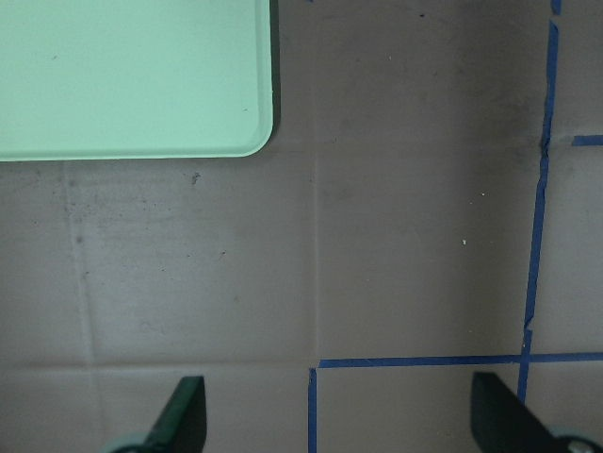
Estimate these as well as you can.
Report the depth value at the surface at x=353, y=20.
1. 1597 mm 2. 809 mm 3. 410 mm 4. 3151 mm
3.
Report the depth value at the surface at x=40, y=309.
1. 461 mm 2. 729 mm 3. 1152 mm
1.
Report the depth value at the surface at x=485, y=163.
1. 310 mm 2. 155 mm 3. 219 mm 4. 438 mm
4.
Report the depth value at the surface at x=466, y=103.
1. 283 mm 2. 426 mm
2.
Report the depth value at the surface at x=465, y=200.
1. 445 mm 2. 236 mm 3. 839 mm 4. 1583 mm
1.
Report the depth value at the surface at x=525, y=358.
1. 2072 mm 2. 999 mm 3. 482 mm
3.
